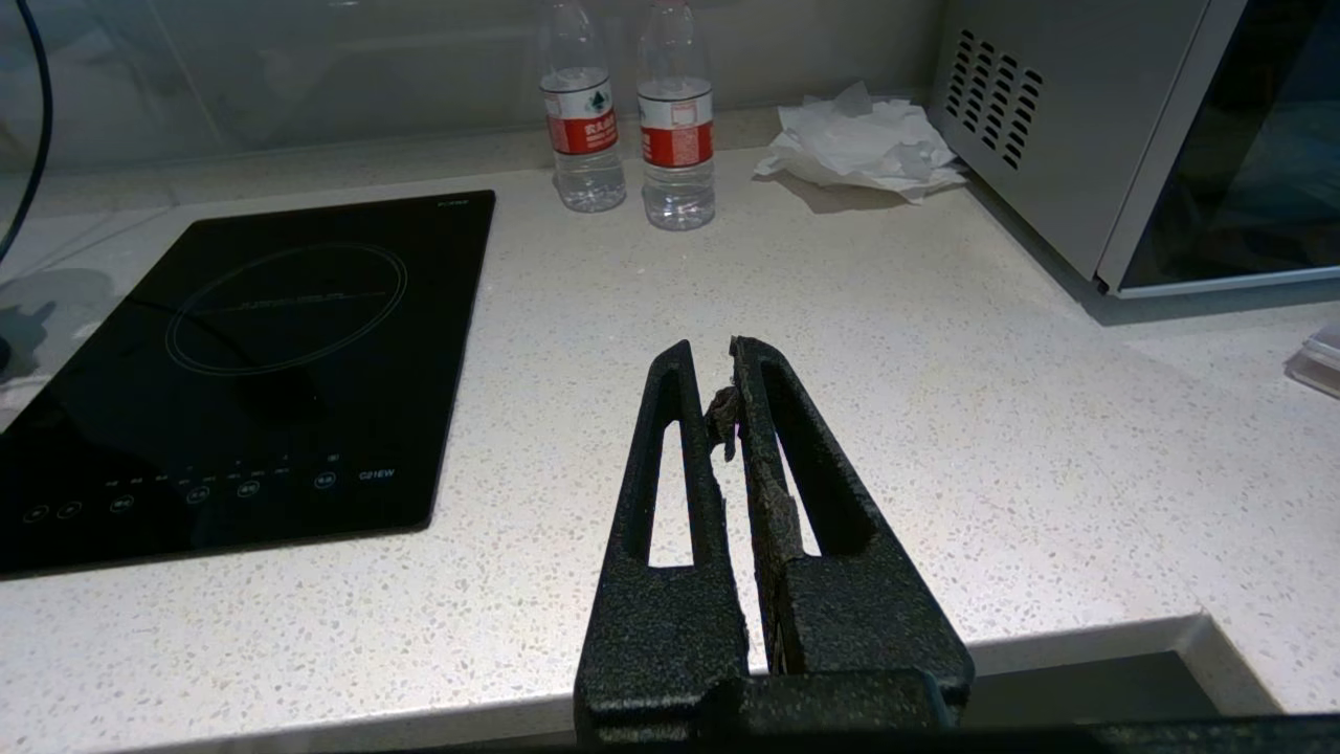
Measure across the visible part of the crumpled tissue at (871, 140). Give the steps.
Actual size ≈ 17.4 cm
Edge pixels: (781, 124), (955, 155)
Apparent size = √((955 − 781)² + (155 − 124)²) = 177 px
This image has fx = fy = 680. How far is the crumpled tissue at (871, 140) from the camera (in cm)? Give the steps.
Distance from the camera = focal length × actual size ÷ apparent size = 680 × 17.4 ÷ 177 = 66.8 cm
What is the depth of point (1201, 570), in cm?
33.8
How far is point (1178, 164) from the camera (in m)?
0.400
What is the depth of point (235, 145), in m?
0.709
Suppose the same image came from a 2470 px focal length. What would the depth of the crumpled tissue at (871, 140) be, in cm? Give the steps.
Distance from the camera = focal length × actual size ÷ apparent size = 2470 × 17.4 ÷ 177 = 242.8 cm
